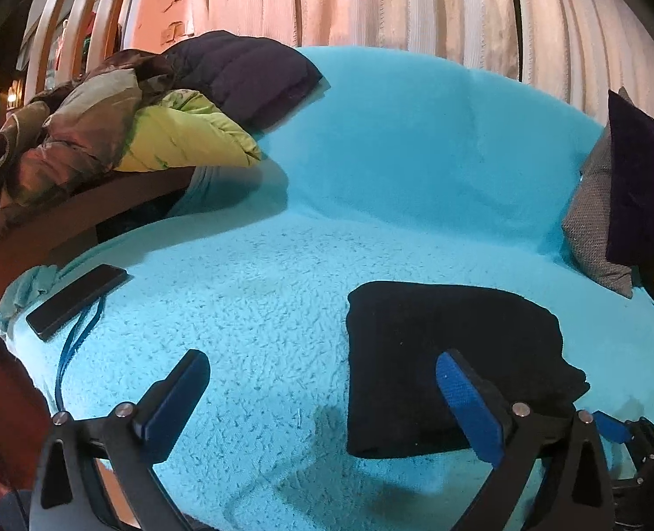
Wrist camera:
(1) Give the depth of the spot at (433, 135) relative to the camera. Roughly is fine.
Solution: About 57 cm
(2) how far away is the spot at (241, 495) from the camera in this shot
Roughly is fine.
Solution: About 11 cm
(3) i need the depth for the turquoise fleece blanket at (258, 302)
Roughly is fine.
Solution: About 29 cm
(4) Range to the spot at (297, 78)? Roughly is fine.
Solution: About 55 cm
(5) closer to camera: the spot at (421, 270) or the spot at (142, 200)?
Solution: The spot at (421, 270)
(6) I want to know how far the spot at (399, 388) is from the camera. Roughly is fine.
Solution: About 15 cm
